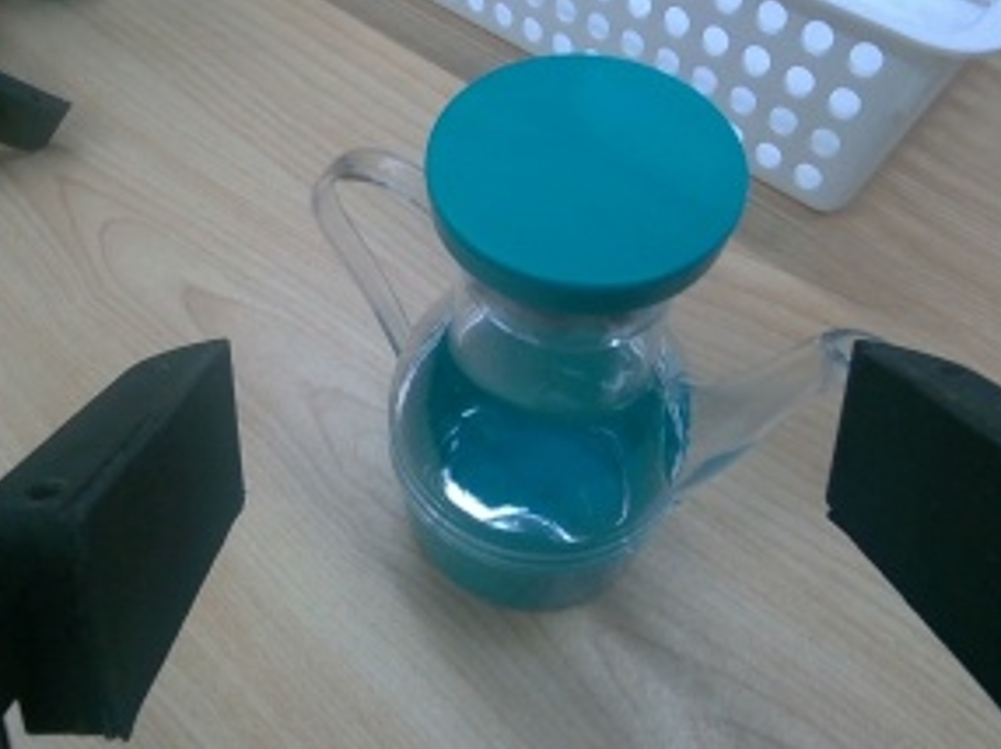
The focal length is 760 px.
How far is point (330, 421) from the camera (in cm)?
21.0
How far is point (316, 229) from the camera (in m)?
0.25
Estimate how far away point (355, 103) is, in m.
0.28
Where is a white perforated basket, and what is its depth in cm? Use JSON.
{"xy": [817, 12], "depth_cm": 20.0}
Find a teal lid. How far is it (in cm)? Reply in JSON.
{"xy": [586, 152], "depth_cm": 10.2}
